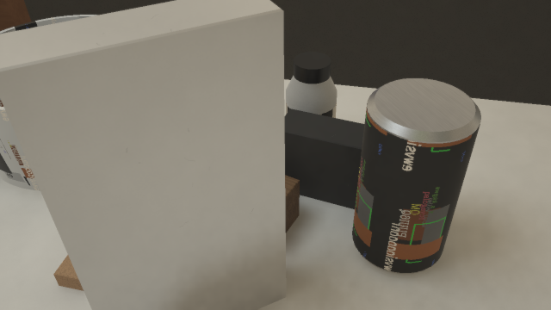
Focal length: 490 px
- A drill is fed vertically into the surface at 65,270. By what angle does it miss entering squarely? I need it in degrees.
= 2
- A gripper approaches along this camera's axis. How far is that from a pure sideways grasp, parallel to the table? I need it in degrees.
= 39
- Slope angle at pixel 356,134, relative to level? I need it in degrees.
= 0
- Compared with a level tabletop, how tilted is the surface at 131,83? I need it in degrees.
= 90
